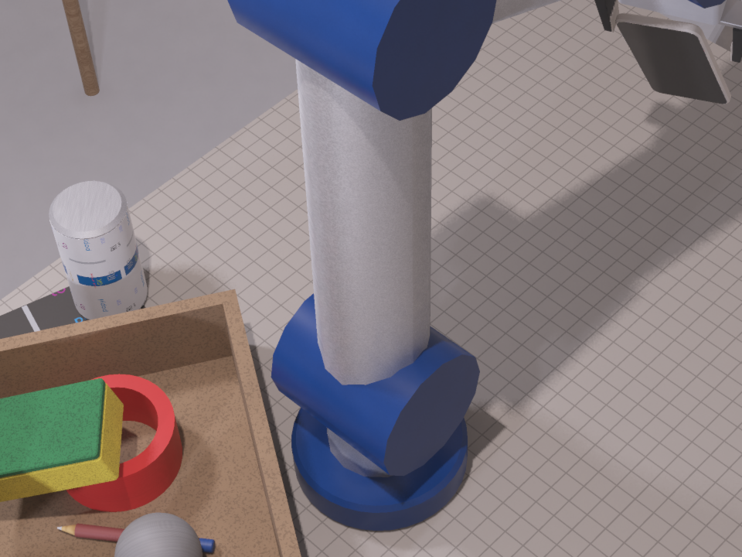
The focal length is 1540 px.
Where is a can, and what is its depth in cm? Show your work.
Location: (98, 249)
Endpoints: (61, 257), (135, 239)
Size in the image = √((135 − 61)² + (257 − 239)²) = 76 px
Real size ≈ 6.4 cm
Distance from the camera = focal length × real size ÷ size in the image = 1540 × 6.4 ÷ 76 = 129.7 cm
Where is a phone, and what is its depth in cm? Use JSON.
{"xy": [674, 57], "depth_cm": 131.0}
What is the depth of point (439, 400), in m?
1.149
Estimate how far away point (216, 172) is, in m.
1.488
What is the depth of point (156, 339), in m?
1.299
